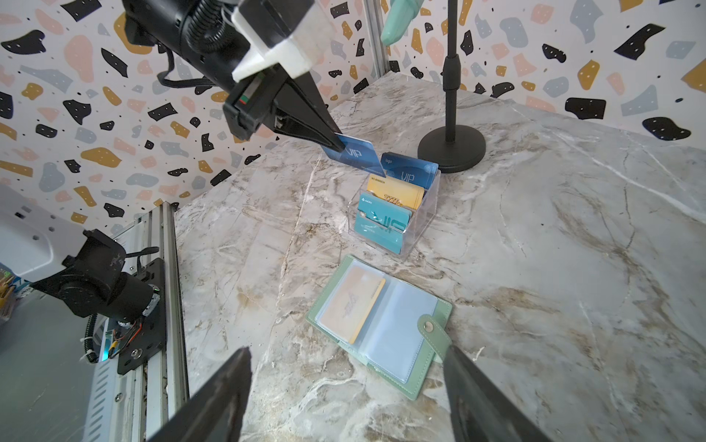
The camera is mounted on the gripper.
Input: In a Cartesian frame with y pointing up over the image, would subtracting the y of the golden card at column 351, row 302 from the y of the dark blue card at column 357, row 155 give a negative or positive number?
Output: Positive
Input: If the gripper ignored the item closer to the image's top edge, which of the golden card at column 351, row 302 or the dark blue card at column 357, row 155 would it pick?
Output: The golden card
